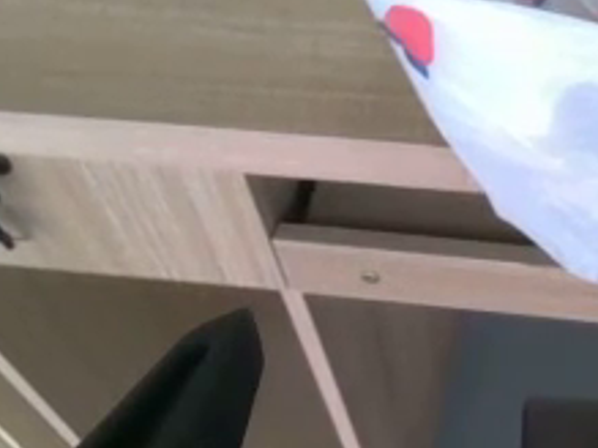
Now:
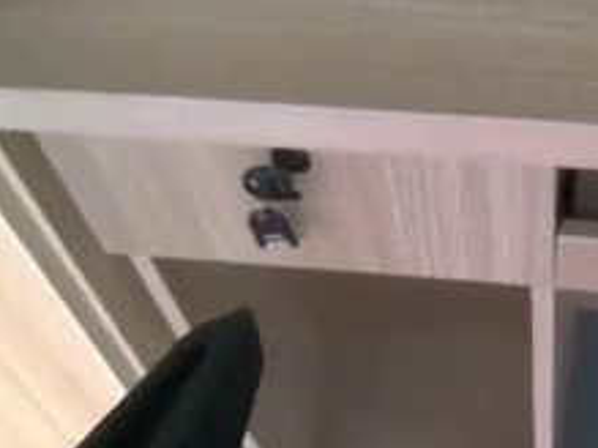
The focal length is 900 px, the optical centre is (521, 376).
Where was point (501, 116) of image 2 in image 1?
[159, 121]
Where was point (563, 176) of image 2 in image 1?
[275, 180]
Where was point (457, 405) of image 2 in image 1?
[313, 404]
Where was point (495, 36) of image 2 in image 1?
[179, 40]
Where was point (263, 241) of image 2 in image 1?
out of view
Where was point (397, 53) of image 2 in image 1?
[76, 57]
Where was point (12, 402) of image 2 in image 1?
out of view
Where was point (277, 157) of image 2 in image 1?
out of view
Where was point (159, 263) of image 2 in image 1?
out of view
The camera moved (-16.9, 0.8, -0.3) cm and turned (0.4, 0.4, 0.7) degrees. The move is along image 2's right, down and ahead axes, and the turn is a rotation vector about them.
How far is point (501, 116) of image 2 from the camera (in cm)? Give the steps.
In image 1: (159, 121)
Lens distortion: small
With the camera's turn undone = (159, 121) rotated by (-0.4, -0.4, -0.7) degrees = (149, 132)
Parallax in x = 149 − 501 = -352 px
Pixels from centre = 149 − 521 = -372 px
Depth = (focal length × move right − pixels from centre × move ahead) ÷ parallax = (900 × (-16.9) − (-372) × (-0.3)) ÷ (-352) = (-15210 − 111.6) ÷ (-352) = -15321.6 ÷ (-352) = 43.5 cm
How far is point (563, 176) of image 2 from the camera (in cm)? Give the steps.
In image 1: (275, 180)
Lens distortion: small
With the camera's turn undone = (275, 180) rotated by (-0.4, -0.4, -0.7) degrees = (266, 189)
Parallax in x = 266 − 563 = -297 px
Pixels from centre = 266 − 521 = -255 px
Depth = (focal length × move right − pixels from centre × move ahead) ÷ parallax = (900 × (-16.9) − (-255) × (-0.3)) ÷ (-297) = (-15210 − 76.5) ÷ (-297) = -15286.5 ÷ (-297) = 51.5 cm
